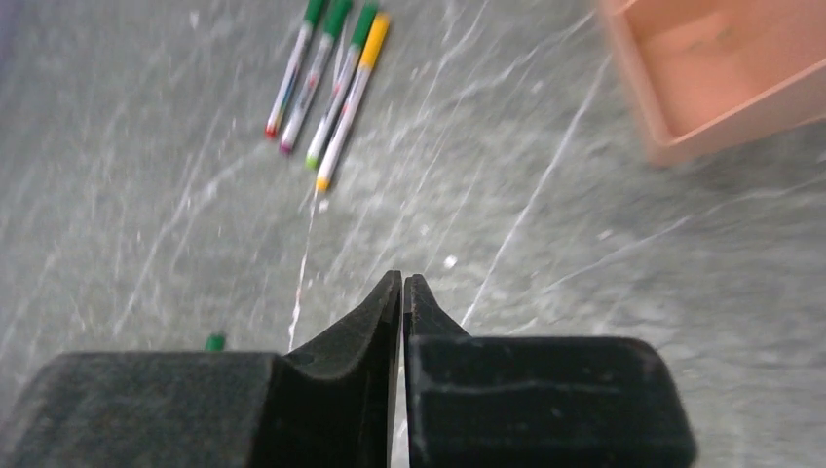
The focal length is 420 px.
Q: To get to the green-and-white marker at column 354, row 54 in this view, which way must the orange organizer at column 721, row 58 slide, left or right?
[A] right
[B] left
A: B
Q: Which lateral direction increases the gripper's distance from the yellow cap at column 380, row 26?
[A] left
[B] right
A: B
